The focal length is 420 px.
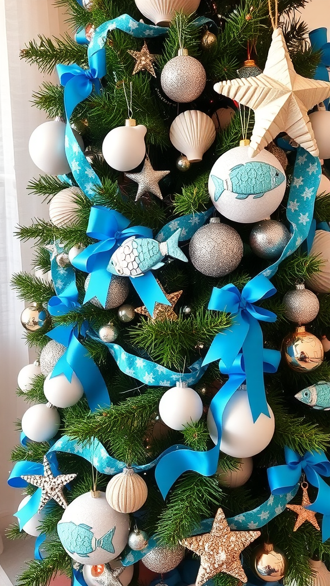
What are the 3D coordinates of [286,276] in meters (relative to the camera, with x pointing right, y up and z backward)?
(0.16, 0.02, -0.56)

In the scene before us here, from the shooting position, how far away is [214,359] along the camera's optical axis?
50 cm

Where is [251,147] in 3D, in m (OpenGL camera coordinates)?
(0.10, 0.16, -0.47)

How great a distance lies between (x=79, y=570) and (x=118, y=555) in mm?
112

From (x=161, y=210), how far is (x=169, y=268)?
84mm

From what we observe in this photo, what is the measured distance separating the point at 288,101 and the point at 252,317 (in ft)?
0.85

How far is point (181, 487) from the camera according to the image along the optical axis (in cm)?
55

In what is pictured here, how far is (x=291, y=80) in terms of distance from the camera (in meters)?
0.49

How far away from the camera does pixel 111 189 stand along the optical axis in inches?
21.2

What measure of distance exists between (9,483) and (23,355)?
1.75ft

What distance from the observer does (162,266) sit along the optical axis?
546 millimetres

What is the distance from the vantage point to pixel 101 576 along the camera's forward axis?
59 centimetres

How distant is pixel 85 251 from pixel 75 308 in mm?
100

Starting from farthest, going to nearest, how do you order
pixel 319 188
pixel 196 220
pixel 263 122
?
pixel 319 188
pixel 196 220
pixel 263 122

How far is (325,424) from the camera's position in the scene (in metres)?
0.65

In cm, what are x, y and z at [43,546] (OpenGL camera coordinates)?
(-20, -43, -70)

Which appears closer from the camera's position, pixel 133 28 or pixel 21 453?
pixel 133 28

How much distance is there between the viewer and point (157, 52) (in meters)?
0.64

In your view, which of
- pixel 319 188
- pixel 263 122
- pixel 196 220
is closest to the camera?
pixel 263 122

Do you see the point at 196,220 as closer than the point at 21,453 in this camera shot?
Yes

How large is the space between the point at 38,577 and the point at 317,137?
0.73m

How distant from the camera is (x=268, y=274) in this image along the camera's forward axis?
53 centimetres

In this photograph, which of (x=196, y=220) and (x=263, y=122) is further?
(x=196, y=220)
